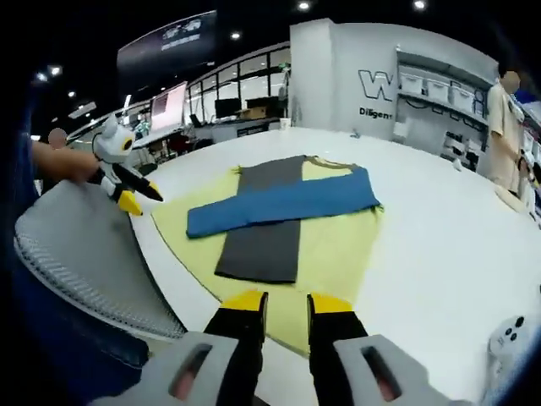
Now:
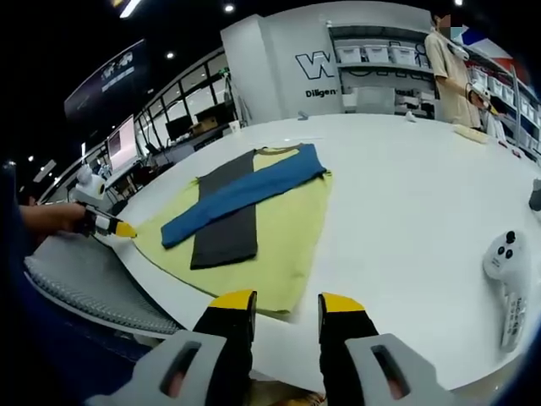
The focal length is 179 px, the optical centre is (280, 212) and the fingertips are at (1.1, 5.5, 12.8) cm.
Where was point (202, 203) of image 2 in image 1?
[240, 198]
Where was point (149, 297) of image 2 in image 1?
[159, 290]
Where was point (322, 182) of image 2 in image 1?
[374, 216]
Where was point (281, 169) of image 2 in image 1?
[333, 188]
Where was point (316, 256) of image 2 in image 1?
[356, 300]
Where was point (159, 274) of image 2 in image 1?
[176, 266]
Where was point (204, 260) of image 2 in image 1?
[233, 270]
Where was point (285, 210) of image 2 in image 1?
[331, 237]
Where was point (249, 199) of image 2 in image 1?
[295, 212]
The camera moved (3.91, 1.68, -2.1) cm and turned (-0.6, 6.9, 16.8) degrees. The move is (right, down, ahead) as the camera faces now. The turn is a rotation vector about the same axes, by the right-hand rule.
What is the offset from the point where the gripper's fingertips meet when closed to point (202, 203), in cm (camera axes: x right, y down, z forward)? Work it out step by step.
Match in image 1: (240, 198)
Lens distortion: too large to triangulate
Depth: about 31.8 cm
Right of the camera: about -14.8 cm
Down from the camera: about -1.7 cm
Offset = (right, down, depth) - fingertips = (-14.8, -1.7, 31.8) - (1.1, 5.5, 12.8) = (-15.9, -7.2, 19.0) cm
Between the fingers? no
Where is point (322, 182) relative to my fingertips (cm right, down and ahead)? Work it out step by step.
Match in image 1: (374, 216)
Lens distortion: too large to triangulate
Depth: about 28.4 cm
Right of the camera: about 6.9 cm
Down from the camera: about -4.9 cm
Offset = (right, down, depth) - fingertips = (6.9, -4.9, 28.4) - (1.1, 5.5, 12.8) = (5.8, -10.4, 15.6) cm
Between the fingers? no
